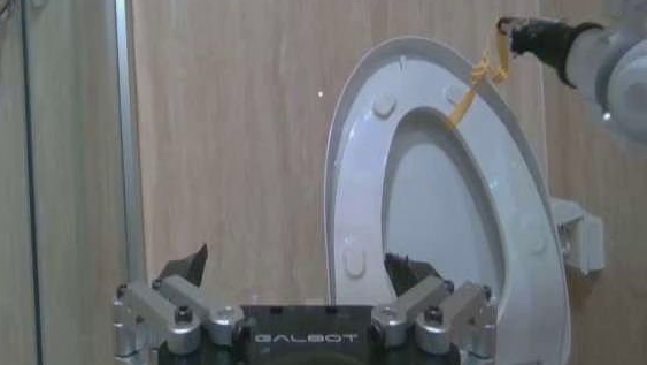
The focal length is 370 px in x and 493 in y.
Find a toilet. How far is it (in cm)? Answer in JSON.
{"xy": [429, 191], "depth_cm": 68.4}
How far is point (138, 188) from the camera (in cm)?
87.3
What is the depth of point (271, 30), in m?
0.934
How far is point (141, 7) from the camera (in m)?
0.916
